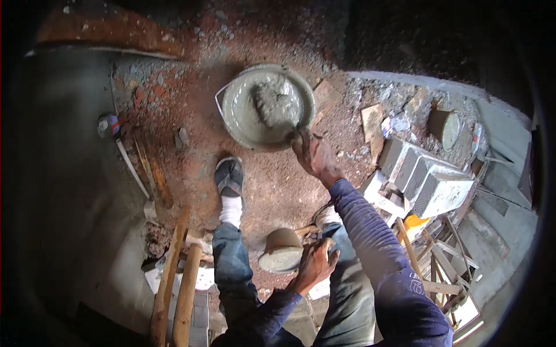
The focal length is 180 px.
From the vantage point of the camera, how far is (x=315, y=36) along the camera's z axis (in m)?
0.456

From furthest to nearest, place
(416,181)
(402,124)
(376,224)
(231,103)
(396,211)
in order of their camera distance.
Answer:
(396,211) → (402,124) → (416,181) → (231,103) → (376,224)

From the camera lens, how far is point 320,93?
0.585 m

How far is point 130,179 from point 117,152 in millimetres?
218

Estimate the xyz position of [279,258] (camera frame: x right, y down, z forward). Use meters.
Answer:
(0.038, 0.427, 0.783)

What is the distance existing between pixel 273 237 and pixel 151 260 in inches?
37.15

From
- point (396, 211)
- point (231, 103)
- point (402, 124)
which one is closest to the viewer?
point (231, 103)

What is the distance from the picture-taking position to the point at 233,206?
2.133 ft

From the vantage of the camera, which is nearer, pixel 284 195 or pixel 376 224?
pixel 376 224

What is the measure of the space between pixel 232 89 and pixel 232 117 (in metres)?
0.085

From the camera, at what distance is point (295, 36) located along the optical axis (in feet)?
1.507

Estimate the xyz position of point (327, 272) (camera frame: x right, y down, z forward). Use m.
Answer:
(0.135, 0.250, 0.366)

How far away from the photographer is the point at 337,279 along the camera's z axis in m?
0.490

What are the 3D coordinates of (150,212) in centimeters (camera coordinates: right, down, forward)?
(-74.0, 26.1, 88.1)

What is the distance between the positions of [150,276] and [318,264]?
1067 millimetres

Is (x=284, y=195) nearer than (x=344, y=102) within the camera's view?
No

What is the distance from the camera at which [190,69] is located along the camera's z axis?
0.491 meters

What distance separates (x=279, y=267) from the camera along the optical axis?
32.90 inches

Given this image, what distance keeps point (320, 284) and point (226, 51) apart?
1.585 metres

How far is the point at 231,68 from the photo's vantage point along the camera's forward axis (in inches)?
20.33

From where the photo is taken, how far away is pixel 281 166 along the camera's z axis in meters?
0.732

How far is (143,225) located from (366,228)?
123.6cm
